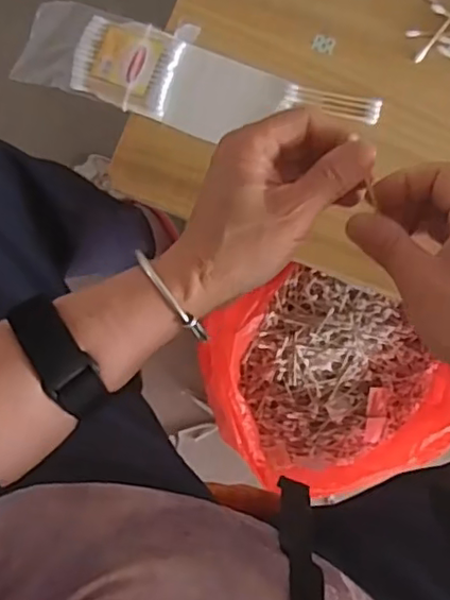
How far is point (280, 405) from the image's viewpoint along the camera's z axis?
869mm

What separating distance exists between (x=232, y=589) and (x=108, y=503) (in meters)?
0.117

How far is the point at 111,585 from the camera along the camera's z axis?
1.124 feet

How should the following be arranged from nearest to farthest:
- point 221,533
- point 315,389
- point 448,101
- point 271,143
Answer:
point 271,143, point 221,533, point 448,101, point 315,389

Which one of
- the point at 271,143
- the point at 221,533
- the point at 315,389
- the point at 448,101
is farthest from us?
the point at 315,389

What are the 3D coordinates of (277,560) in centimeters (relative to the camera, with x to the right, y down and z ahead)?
(3.1, 15.3, 38.3)

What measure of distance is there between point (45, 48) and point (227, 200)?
253 mm

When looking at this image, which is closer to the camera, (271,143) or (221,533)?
(271,143)

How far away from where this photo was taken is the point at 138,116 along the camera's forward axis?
486mm

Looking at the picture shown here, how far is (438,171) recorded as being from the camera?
0.337m

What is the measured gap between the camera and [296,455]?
855mm

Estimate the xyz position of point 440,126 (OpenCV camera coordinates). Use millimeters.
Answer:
(161, -129, 483)

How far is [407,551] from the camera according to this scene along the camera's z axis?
0.461 m

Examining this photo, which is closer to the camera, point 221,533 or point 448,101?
point 221,533

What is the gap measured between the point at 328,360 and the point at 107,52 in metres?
0.504

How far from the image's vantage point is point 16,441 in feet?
1.018

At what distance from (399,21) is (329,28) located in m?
0.053

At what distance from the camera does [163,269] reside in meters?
0.332

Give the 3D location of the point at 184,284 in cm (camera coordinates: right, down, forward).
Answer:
(-2.1, -0.8, 32.8)

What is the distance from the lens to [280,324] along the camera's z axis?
2.807 ft

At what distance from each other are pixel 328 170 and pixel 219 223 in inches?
2.47

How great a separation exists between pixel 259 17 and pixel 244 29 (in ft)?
0.047

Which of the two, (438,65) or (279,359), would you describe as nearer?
(438,65)
